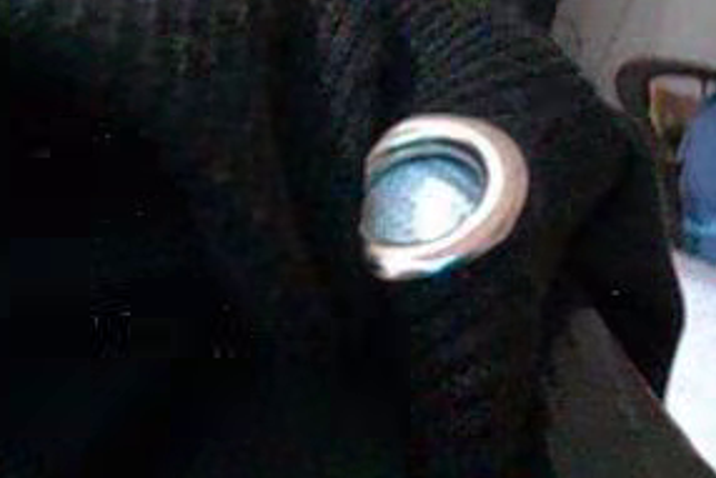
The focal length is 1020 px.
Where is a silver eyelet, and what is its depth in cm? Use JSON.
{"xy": [444, 176], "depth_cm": 7.2}
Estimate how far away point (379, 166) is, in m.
0.074
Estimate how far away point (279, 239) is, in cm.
6.7
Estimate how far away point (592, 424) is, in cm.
6.4
